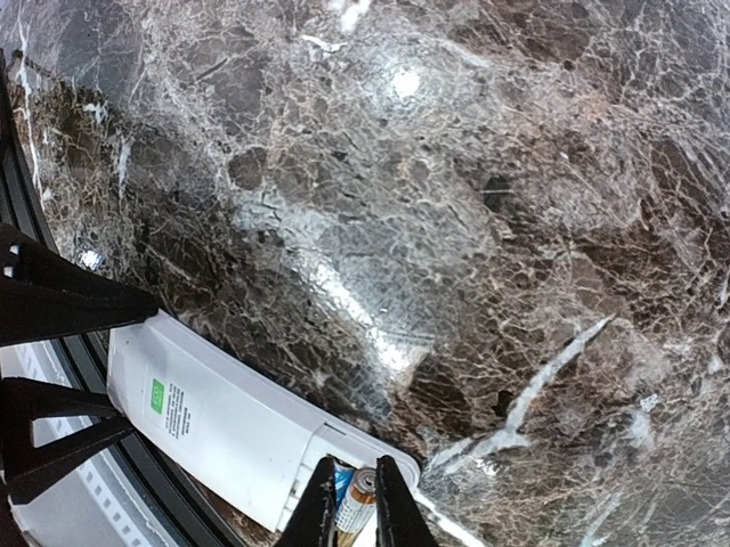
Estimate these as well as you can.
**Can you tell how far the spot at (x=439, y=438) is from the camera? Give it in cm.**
Looks like 11.4 cm.

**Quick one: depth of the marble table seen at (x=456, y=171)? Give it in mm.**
Roughly 106 mm from the viewpoint.

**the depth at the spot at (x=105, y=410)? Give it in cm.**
The spot at (x=105, y=410) sits about 15.3 cm away.

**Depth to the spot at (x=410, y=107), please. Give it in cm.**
It's roughly 10.9 cm from the lens.

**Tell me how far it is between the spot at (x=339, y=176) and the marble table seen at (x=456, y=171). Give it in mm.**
Just about 36 mm.

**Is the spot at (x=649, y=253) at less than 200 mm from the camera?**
Yes.

